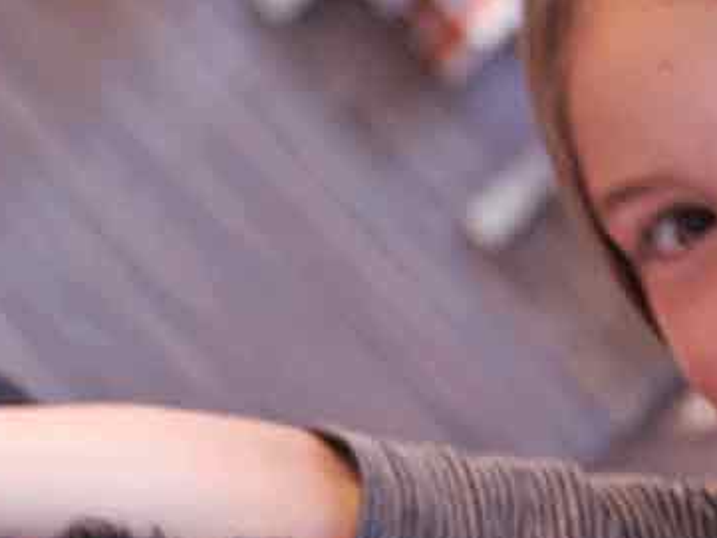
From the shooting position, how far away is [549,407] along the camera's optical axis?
2490 millimetres

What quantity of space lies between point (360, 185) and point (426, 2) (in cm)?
27

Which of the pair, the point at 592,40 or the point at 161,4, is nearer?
the point at 592,40

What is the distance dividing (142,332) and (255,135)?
0.32m

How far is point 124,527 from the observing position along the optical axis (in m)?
1.04

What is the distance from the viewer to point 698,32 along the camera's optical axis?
105 centimetres

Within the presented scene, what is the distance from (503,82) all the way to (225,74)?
0.39 m

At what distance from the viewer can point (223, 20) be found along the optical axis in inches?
97.8

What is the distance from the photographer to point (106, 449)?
1.12 meters

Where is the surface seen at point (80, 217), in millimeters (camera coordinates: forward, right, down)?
(2408, -384, -71)

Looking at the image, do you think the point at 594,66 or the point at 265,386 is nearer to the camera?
the point at 594,66

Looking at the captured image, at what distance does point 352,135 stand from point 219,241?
24cm

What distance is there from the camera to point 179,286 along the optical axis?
7.94 ft

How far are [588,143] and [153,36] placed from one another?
56.3 inches

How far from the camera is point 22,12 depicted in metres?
2.43

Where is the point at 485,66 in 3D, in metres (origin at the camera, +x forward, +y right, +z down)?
(2.50, 0.17, -0.28)

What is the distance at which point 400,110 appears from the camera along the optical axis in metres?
2.51

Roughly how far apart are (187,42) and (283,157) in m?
0.21

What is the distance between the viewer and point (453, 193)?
2.50m

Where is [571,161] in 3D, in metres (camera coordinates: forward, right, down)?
(1.19, 0.14, -0.07)
